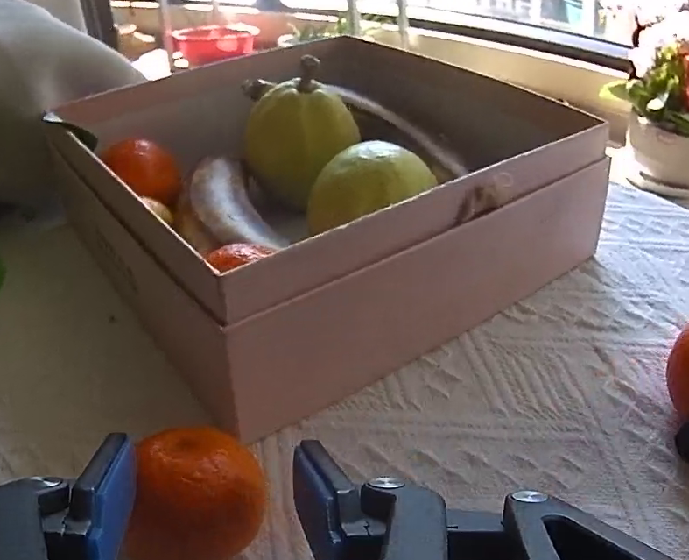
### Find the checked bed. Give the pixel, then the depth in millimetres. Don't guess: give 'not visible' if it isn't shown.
not visible

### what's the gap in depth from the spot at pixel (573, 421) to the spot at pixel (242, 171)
by 100 mm

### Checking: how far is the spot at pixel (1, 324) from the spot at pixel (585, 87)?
Best guess: 1905 mm.

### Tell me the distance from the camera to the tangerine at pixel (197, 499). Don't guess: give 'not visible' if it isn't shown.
Roughly 141 mm.

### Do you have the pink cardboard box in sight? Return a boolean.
True

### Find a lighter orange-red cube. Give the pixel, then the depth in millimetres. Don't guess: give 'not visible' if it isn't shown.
not visible

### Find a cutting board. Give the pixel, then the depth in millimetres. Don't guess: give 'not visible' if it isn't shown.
not visible

